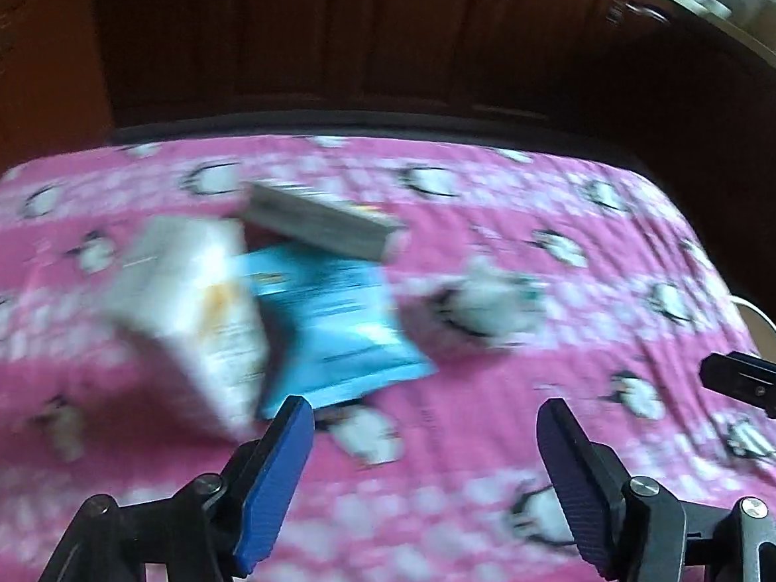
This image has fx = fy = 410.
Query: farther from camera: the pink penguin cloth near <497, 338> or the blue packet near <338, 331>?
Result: The pink penguin cloth
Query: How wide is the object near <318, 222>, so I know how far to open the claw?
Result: 3.4 centimetres
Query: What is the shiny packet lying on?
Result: The shiny packet is lying on the pink patterned cloth.
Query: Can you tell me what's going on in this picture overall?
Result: Black gripper fingers with blue pads reach in over a pink cloth printed with penguins. A few objects lie on the cloth, including a shiny blue packet, pale box-shaped items and a crumpled whitish object. Dark brown wooden panelling stands behind, and parts of the view are blurred.
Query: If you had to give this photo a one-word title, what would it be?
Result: Penguins
